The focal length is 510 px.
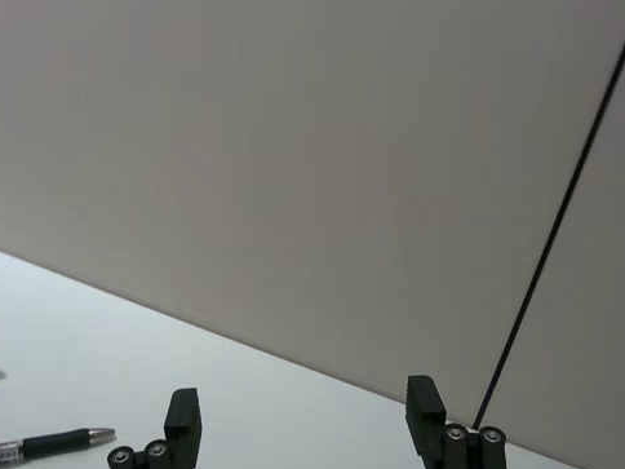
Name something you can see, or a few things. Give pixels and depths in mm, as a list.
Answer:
- black pen (23, 450): 294 mm

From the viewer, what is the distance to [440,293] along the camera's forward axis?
0.370m

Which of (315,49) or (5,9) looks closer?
(315,49)

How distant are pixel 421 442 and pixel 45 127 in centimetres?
43.3

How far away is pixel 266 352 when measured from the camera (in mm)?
444

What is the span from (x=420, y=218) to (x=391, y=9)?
5.36 inches

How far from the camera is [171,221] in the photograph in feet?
1.425

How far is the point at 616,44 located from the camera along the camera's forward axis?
0.285 meters

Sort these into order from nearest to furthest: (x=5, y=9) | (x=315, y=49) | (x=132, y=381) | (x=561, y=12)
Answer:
1. (x=561, y=12)
2. (x=315, y=49)
3. (x=132, y=381)
4. (x=5, y=9)

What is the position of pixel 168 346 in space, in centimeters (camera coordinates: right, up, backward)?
(-12.3, -9.6, -42.8)

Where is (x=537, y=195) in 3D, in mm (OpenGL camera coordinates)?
(141, 24, -325)

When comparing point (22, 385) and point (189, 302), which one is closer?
point (22, 385)

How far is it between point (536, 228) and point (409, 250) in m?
0.084

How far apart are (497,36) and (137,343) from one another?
1.157ft

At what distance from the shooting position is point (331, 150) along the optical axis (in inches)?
14.28

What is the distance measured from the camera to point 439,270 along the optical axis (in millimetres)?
364

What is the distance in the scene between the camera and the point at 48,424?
332mm

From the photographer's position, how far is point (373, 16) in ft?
1.059
